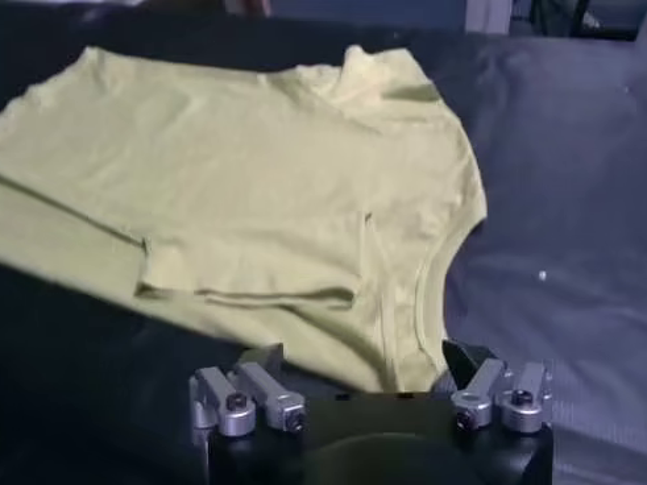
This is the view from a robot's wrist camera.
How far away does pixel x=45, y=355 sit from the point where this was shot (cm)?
32.6cm from the camera.
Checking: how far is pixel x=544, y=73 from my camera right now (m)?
About 0.488m from the camera.
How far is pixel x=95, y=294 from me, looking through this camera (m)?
Depth: 0.356m.
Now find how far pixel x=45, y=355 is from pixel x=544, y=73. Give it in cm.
The distance is about 56.1cm.
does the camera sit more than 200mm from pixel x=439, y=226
Yes
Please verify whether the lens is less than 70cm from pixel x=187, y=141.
Yes
